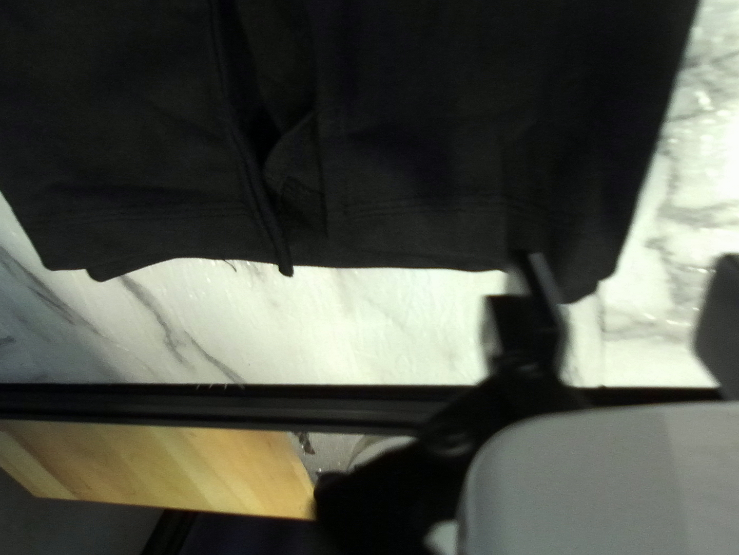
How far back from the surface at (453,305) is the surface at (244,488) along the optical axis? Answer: ~167 mm
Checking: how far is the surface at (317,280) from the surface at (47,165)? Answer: ~108 mm
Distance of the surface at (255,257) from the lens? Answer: ~225 mm
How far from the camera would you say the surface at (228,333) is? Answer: ~276 mm
